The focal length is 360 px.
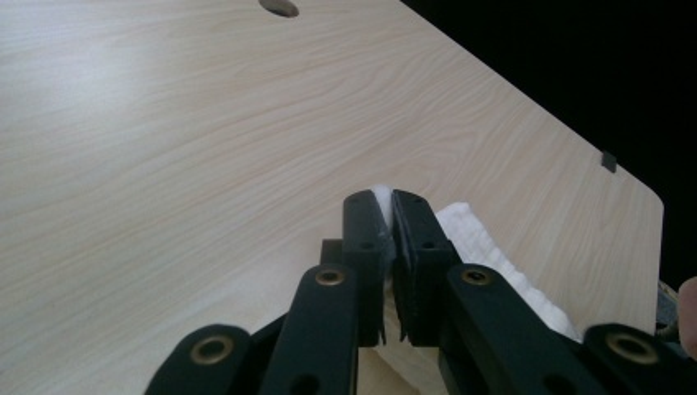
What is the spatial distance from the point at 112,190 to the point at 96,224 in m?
0.025

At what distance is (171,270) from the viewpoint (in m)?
0.201

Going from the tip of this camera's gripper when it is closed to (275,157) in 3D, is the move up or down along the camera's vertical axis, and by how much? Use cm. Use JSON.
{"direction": "up", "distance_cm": 3.9}

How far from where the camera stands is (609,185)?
0.450m

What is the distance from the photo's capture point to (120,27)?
30.7 centimetres

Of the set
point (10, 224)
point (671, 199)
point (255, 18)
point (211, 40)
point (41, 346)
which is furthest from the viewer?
point (671, 199)

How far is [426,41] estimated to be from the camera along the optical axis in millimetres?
526

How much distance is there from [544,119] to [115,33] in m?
0.519

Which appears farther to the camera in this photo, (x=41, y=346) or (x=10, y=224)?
(x=10, y=224)

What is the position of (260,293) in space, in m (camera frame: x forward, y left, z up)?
(0.211, 0.052, -0.057)

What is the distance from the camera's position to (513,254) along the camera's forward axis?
1.012ft

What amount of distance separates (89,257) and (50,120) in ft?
0.350

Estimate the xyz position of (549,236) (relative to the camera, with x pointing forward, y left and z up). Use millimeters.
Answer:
(342, -194, -37)

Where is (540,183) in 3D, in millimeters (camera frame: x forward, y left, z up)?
(394, -212, 16)

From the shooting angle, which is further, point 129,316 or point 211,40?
point 211,40

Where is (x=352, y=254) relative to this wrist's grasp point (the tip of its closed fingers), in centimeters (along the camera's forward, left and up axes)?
(-3.4, 0.9, -0.5)

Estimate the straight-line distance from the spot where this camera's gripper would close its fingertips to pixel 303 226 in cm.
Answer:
14.3

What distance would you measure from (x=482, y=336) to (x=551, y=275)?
0.990 ft

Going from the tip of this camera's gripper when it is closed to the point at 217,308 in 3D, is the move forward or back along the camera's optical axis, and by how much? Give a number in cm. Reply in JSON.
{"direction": "forward", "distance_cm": 8.4}

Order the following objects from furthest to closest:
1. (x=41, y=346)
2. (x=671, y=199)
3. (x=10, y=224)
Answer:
(x=671, y=199) → (x=10, y=224) → (x=41, y=346)

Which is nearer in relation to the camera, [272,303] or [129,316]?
[129,316]

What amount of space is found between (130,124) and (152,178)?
0.169ft

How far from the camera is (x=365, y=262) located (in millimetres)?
79

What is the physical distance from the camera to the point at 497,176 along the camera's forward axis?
37.1 centimetres

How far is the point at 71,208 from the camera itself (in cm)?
20.1

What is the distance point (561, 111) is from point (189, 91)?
571mm

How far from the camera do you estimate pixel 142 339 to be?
17.6cm
